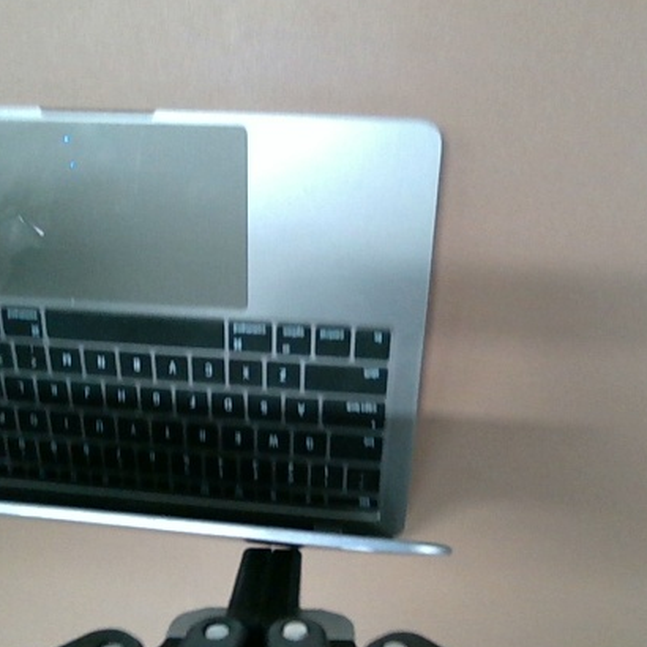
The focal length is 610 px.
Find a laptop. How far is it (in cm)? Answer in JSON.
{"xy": [123, 317], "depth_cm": 30.1}
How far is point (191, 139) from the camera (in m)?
0.270
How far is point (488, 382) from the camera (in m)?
0.301
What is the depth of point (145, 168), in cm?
27.6
